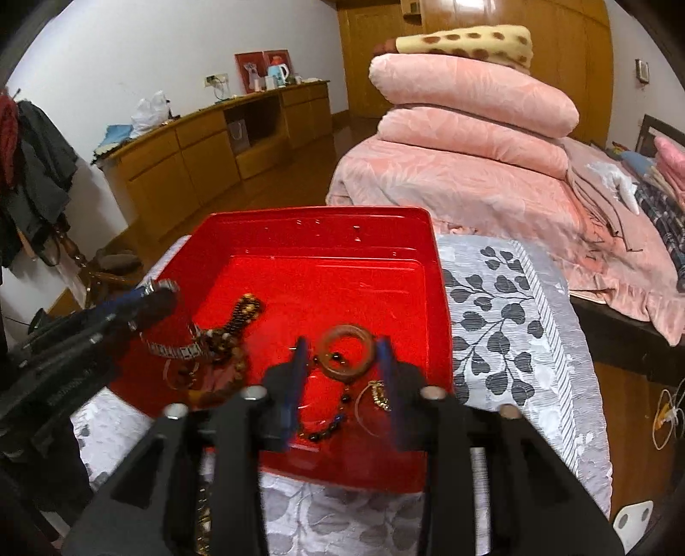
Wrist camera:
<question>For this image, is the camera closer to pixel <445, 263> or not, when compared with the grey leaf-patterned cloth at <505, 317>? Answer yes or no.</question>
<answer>no</answer>
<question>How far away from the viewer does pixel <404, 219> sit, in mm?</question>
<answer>246</answer>
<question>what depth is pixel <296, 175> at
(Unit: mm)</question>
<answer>1728</answer>
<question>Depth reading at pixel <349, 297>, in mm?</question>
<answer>256</answer>
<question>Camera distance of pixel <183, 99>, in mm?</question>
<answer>1352</answer>
